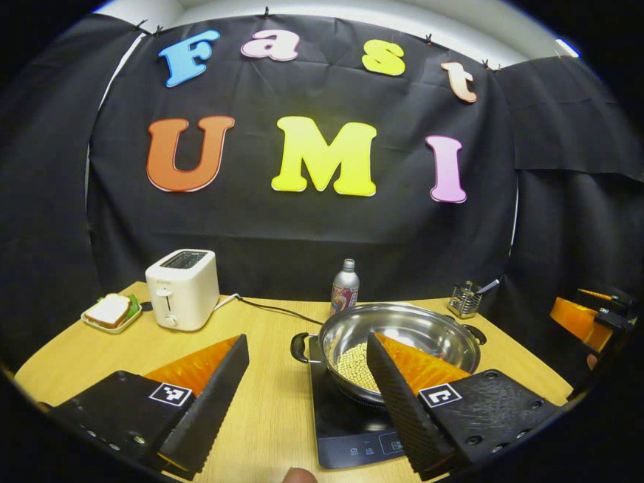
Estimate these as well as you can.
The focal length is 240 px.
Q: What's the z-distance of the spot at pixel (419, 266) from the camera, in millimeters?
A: 796
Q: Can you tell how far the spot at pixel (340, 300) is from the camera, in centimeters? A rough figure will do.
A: 51
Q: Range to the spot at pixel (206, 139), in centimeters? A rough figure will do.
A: 62
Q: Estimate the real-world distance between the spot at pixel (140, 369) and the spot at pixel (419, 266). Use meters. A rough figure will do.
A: 0.87
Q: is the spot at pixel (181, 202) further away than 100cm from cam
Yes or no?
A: no
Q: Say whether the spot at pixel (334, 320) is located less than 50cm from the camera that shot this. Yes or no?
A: yes
